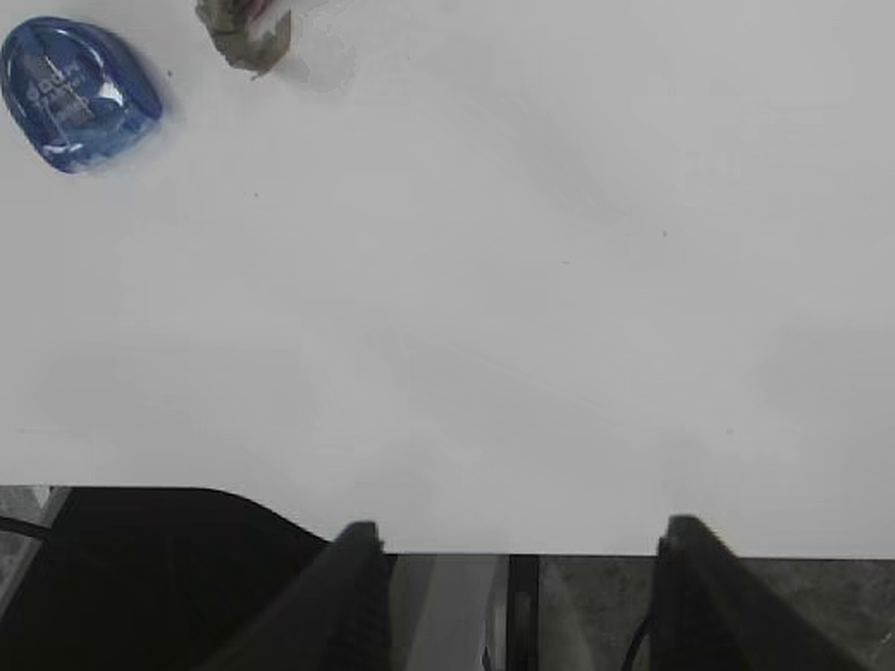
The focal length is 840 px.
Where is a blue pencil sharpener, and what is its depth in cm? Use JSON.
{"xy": [81, 98], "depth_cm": 24.3}
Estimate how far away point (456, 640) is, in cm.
77.9
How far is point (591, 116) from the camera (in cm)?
25.8
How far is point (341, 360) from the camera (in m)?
0.280
